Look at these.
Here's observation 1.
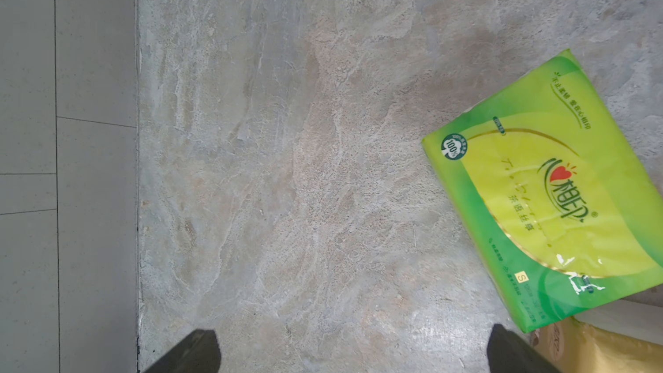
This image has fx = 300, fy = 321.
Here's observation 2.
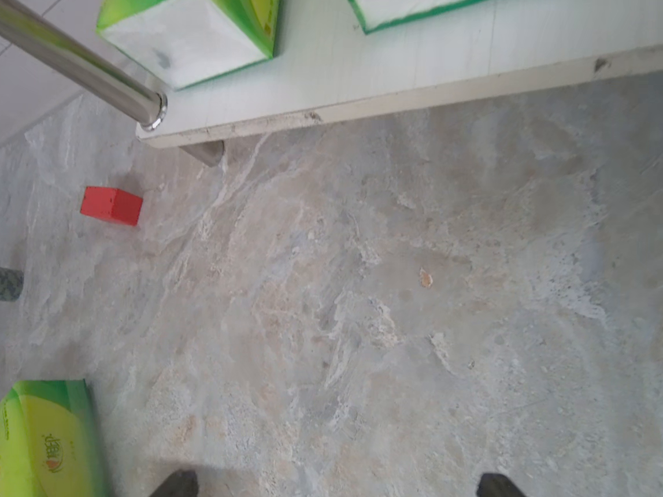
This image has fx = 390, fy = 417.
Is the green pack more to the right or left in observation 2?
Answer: left
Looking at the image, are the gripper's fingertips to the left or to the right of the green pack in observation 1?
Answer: left
